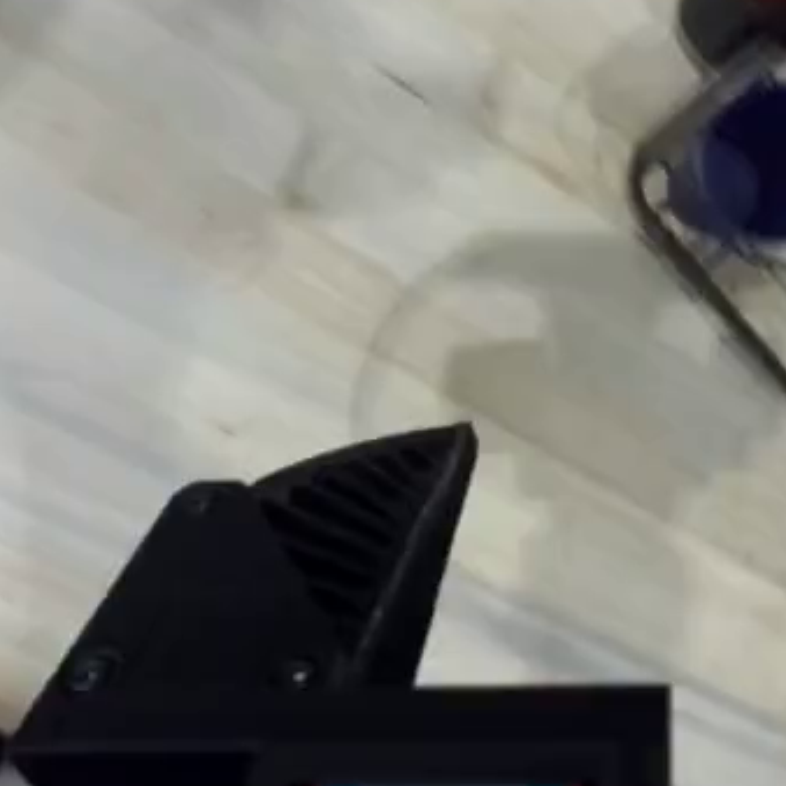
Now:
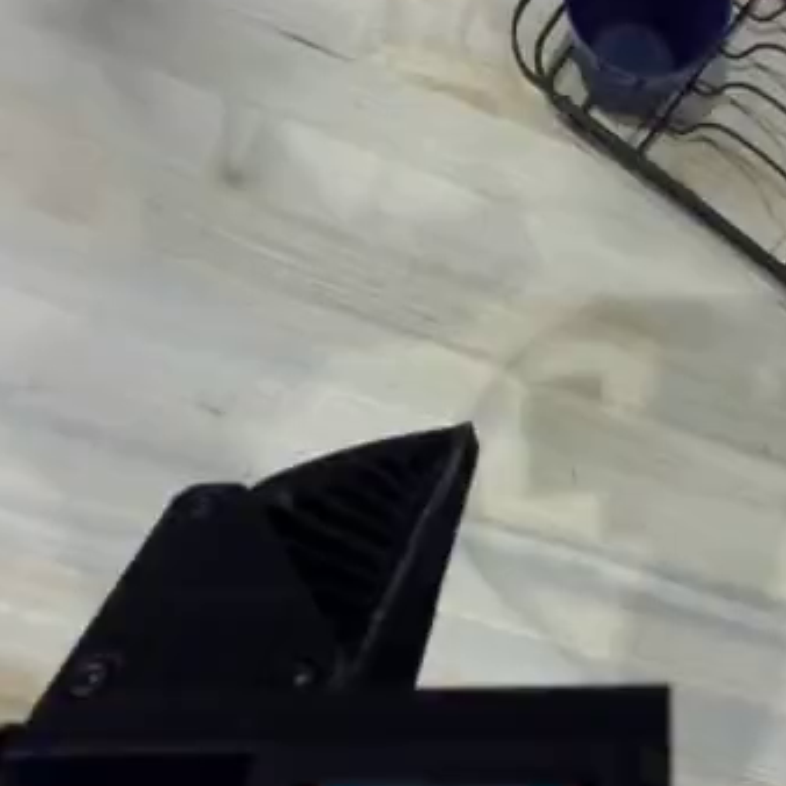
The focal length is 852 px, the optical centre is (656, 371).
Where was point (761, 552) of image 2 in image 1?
[725, 655]
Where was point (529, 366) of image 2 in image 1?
[550, 443]
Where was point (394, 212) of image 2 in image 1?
[451, 270]
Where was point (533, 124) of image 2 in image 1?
[606, 213]
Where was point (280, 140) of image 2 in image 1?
[353, 174]
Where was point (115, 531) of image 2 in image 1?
[96, 532]
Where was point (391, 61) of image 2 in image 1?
[482, 120]
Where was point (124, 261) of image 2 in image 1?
[164, 262]
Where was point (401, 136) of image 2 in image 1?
[475, 196]
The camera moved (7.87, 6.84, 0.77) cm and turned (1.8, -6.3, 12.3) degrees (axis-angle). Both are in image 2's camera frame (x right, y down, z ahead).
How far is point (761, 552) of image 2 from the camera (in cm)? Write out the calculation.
Same point in image 1: (725, 655)
Lens distortion: small
Corrected for the turn = (725, 655) rotated by (-1.8, 6.3, -12.3) degrees = (885, 658)
Disparity in x = 885 - 761 = 124 px
Pixels from centre = 885 - 656 = 229 px
Depth = (focal length * move right - pixels from centre * move ahead) / disparity = (852 * 7.87 - 229 * 0.77) / 124 = (6705.24 - 176.33) / 124 = 6528.91 / 124 = 52.7 cm
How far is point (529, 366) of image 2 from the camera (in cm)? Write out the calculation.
Same point in image 1: (550, 443)
Lens distortion: small
Corrected for the turn = (550, 443) rotated by (-1.8, 6.3, -12.3) degrees = (664, 480)
Disparity in x = 664 - 529 = 135 px
Pixels from centre = 664 - 656 = 8 px
Depth = (focal length * move right - pixels from centre * move ahead) / disparity = (852 * 7.87 - 8 * 0.77) / 135 = (6705.24 - 6.16) / 135 = 6699.08 / 135 = 49.6 cm
